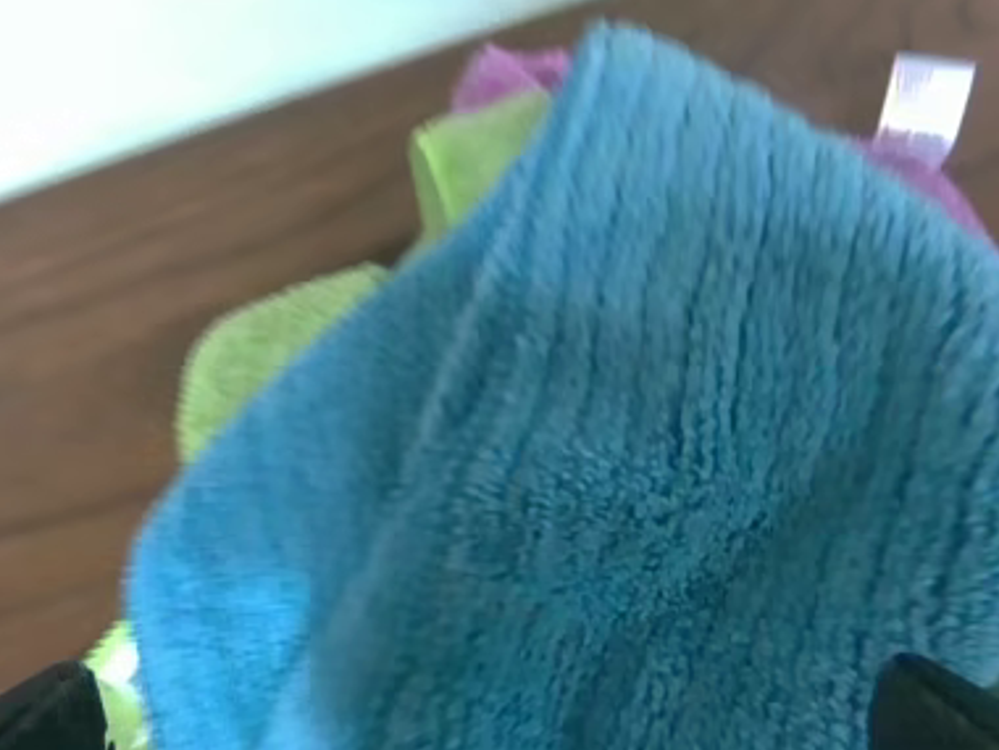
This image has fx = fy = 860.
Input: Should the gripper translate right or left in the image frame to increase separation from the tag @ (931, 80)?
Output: left
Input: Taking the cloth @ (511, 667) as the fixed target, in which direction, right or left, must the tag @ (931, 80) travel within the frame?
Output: left
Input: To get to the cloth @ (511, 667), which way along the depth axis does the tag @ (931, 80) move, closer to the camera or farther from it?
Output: closer
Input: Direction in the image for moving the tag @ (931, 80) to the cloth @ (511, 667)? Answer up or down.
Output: down
